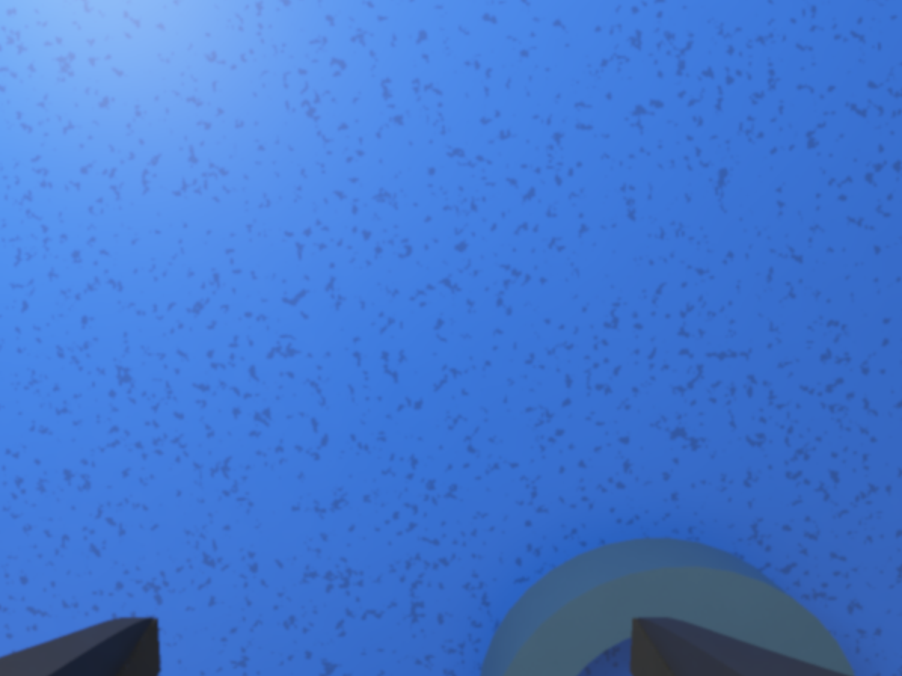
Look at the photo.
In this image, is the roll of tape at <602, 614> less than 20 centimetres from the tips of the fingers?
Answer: Yes
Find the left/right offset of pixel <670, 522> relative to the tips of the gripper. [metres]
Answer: 0.088 to the right
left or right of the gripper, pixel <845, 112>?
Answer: right
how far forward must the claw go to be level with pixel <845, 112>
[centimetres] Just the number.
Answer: 10.7
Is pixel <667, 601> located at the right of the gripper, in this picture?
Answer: Yes
